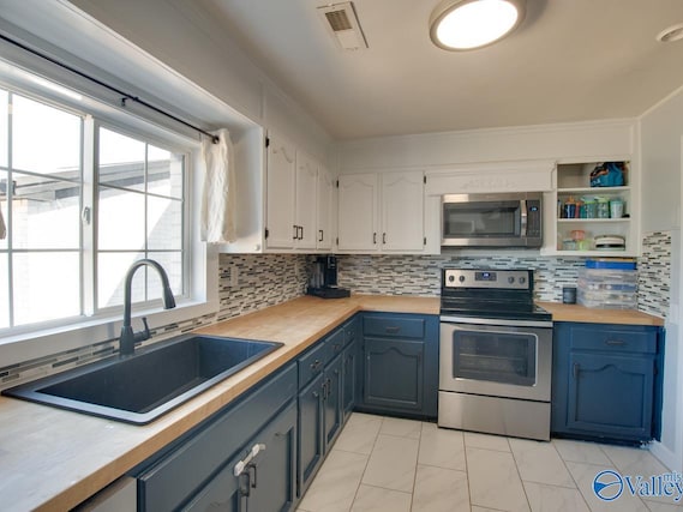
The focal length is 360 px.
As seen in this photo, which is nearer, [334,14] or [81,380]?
[81,380]

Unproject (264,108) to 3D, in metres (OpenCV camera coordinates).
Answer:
(-0.43, -0.82, 1.96)

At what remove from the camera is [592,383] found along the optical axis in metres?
2.43

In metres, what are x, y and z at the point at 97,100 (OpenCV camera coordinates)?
(-0.89, -0.57, 1.27)

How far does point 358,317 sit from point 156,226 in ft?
5.11

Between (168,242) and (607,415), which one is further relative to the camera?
(607,415)

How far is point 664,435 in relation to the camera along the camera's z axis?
7.41 feet

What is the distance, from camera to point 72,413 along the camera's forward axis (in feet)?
2.91

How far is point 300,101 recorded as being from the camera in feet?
7.65

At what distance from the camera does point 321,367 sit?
75.4 inches

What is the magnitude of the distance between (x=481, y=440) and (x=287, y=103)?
2547 millimetres

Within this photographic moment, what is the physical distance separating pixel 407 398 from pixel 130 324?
2.00 meters

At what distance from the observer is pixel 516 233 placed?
2811 mm

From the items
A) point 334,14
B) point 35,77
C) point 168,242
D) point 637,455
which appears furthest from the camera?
point 637,455

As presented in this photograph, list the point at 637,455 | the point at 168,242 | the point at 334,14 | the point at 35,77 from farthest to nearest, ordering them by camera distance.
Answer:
1. the point at 637,455
2. the point at 168,242
3. the point at 334,14
4. the point at 35,77

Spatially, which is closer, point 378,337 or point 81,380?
point 81,380

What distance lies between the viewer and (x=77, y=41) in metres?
1.10

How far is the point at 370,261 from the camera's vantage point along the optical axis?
339 cm

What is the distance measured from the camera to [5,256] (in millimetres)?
1106

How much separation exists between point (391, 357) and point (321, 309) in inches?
26.7

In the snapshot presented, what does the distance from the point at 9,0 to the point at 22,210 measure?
24.1 inches

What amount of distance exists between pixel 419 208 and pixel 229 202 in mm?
1735

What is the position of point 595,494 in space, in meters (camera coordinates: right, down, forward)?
(1.32, 1.25, 1.93)
